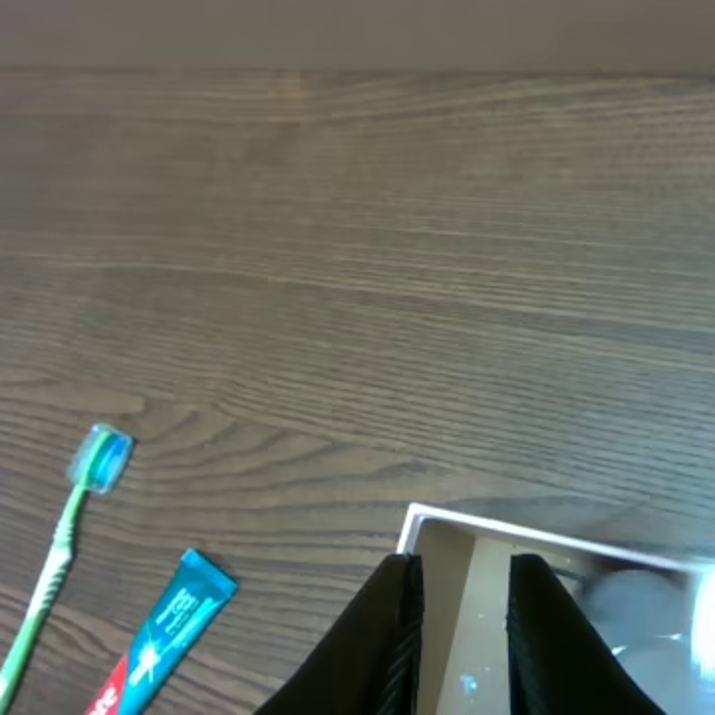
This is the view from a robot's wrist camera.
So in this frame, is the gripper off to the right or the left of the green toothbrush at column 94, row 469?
right
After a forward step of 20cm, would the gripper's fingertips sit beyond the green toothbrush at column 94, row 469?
no
